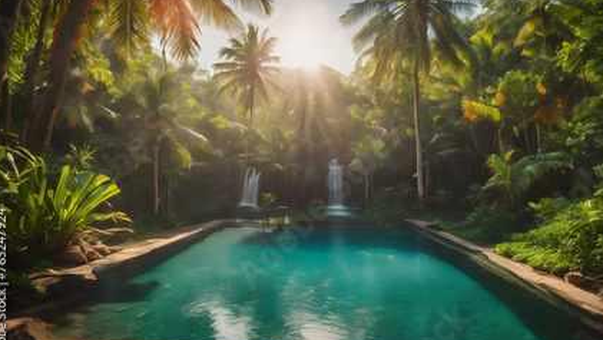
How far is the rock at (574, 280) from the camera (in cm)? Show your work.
Edge pixels: (564, 274), (585, 283)
Actual size ≈ 35.2 cm
Apparent size = sqrt((585 - 564)^2 + (283 - 274)^2) = 23 px
Focal length ≈ 280 px
Distance from the camera = focal length * actual size / apparent size = 280 * 35.2 / 23 = 428.5 cm
